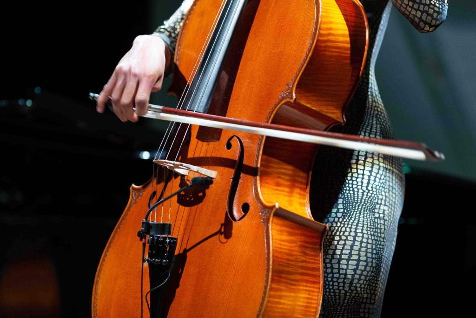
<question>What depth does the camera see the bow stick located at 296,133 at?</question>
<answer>Roughly 107.1 centimeters.</answer>
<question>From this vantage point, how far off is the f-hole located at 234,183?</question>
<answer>116.4 centimeters or so.</answer>
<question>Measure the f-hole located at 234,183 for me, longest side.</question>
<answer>Roughly 14.8 centimeters at its longest.</answer>
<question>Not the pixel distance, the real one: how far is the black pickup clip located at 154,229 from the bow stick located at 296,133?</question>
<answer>Straight line: 30.4 centimeters.</answer>
